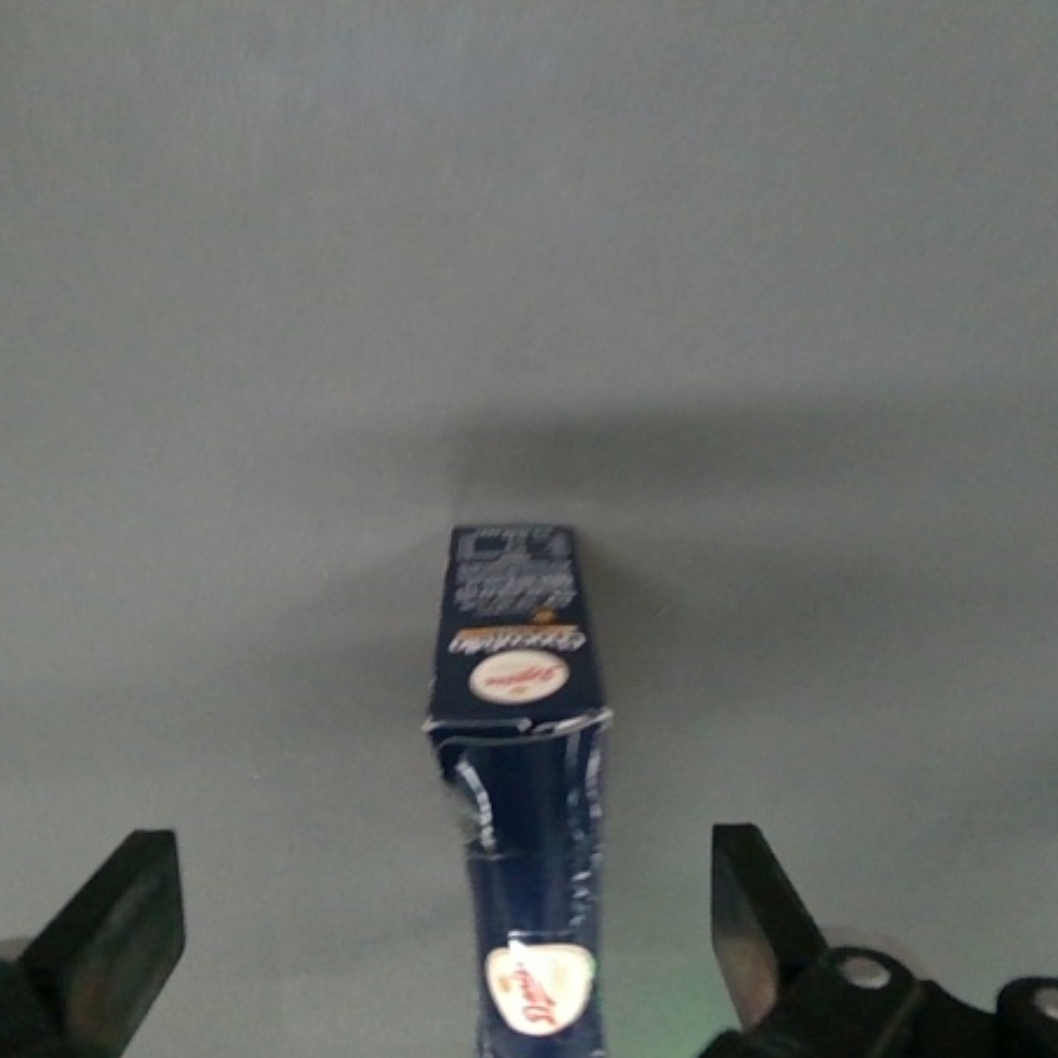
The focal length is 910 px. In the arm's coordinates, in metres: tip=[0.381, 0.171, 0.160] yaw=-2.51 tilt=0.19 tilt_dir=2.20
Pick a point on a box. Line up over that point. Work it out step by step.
Box: at (527, 784)
Going straight down, the gripper lands at: (454, 648)
Offset right in the image ≈ 0.018 m
Offset up in the image ≈ -0.021 m
Image right, in the arm's axes = (cos(yaw), sin(yaw)) = (cos(-2.51), sin(-2.51)) = (-0.807, -0.590)
Image up, in the arm's axes = (-sin(yaw), cos(yaw)) = (0.590, -0.807)
Move = offset right × image right + offset up × image up = 0.018 × (-0.807, -0.590) + (-0.021) × (0.590, -0.807) = (-0.027, 0.006) m
Target = tip + move = (0.381, 0.171) + (-0.027, 0.006) = (0.354, 0.177) m
Distance to move = √((-0.027)² + 0.006²) = 0.028 m
Already lined up (within 0.02 m)? 0.028 ≥ 0.02, so no
